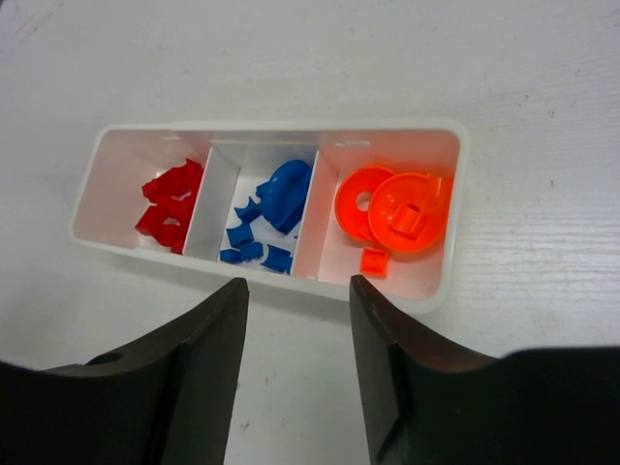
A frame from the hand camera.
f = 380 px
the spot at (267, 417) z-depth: 25.5 cm
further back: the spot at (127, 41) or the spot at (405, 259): the spot at (127, 41)
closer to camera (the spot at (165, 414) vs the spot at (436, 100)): the spot at (165, 414)
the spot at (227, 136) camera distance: 25.8 cm
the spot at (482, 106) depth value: 24.7 cm
